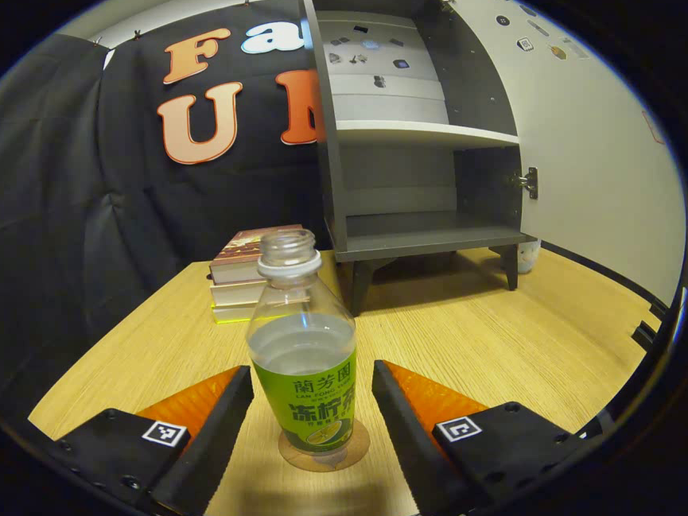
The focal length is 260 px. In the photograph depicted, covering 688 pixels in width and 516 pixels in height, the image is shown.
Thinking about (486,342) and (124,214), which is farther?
(124,214)

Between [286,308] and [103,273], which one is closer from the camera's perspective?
[286,308]

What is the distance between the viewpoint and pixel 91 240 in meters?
0.512

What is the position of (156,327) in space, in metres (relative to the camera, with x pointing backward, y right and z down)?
(-0.369, -0.350, 0.156)

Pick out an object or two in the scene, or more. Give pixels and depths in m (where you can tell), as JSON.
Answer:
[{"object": "grey cabinet", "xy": [421, 240], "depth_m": 0.384}, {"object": "round coaster", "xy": [349, 458]}, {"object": "open door panel", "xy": [596, 140]}, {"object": "clear bottle", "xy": [303, 362]}]

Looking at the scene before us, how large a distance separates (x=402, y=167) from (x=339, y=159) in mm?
318

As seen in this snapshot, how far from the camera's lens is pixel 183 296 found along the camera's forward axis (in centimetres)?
50.0

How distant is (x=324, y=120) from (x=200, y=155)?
570 millimetres

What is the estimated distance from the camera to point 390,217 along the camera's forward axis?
564 mm

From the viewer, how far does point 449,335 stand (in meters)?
0.348

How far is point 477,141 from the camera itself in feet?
1.237

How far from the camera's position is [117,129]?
1.690ft

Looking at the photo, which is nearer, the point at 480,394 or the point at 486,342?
the point at 480,394

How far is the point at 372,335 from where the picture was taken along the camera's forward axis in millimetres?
365

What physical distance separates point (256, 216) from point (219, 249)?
18.3cm

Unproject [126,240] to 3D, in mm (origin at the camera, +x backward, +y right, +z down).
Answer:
(-651, -760, -69)

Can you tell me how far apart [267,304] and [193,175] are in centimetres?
76.3

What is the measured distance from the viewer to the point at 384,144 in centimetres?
48.5
